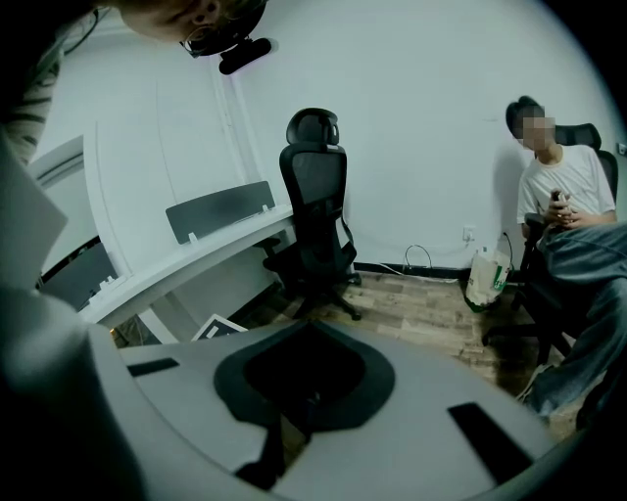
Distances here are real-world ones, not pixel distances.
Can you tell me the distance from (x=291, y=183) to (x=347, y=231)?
1.590 feet

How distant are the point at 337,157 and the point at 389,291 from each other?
0.96 m

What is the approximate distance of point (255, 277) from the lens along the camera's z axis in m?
1.28

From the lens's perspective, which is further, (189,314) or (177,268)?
(189,314)

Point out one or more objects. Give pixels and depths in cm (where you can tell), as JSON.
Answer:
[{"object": "seated person", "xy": [563, 196]}, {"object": "office chair", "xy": [315, 210], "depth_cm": 73.2}, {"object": "white desk", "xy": [197, 259], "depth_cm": 38.7}]

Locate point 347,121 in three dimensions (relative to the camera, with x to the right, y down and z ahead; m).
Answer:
(0.246, -0.871, 0.823)

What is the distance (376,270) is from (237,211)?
1.23m

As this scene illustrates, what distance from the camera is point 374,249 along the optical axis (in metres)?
1.16

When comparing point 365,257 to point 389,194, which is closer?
point 389,194

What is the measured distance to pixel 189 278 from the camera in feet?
1.27

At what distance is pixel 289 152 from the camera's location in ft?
1.57

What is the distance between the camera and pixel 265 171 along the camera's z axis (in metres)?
1.21

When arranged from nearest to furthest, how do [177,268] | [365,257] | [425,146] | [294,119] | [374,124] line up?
[177,268]
[294,119]
[425,146]
[374,124]
[365,257]

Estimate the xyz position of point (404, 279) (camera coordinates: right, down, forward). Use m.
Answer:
(0.738, 0.248, 1.061)

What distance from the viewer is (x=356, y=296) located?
106.5cm

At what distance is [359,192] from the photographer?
1.02 metres

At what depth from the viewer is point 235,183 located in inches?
43.25

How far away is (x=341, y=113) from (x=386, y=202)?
0.70 m
